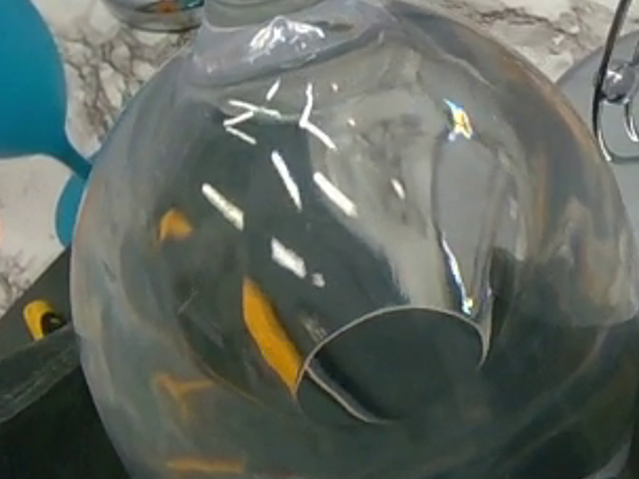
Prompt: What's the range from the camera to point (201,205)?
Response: Point (201,205) sits about 9.2 cm away.

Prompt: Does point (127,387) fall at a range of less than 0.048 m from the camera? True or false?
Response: False.

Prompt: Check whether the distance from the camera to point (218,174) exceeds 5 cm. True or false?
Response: True.

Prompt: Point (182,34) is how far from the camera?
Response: The camera is 49.7 cm from point (182,34).

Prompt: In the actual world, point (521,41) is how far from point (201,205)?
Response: Somewhere around 34.0 cm.

